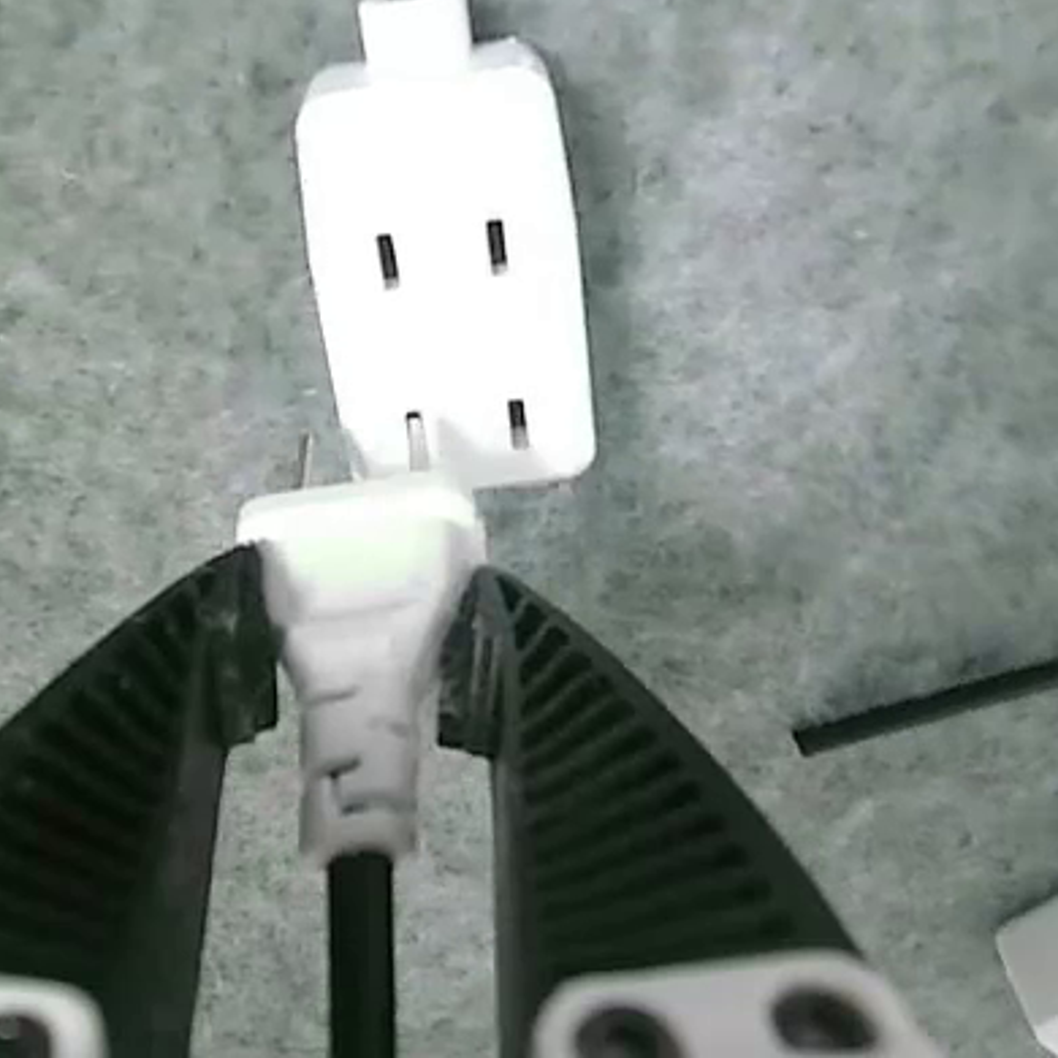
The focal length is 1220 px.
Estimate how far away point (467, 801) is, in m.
0.19
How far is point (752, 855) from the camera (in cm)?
8.5
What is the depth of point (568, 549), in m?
0.17
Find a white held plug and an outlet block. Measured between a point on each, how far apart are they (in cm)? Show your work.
White held plug: at (351, 546), depth: about 11.7 cm
Outlet block: at (446, 272), depth: about 13.3 cm
Difference across the image: about 3.0 cm
Depth difference = 13.3 - 11.7 = 1.6 cm
Total distance = sqrt(difference across the image^2 + depth difference^2) = sqrt(3.0^2 + 1.6^2) = 3.4 cm
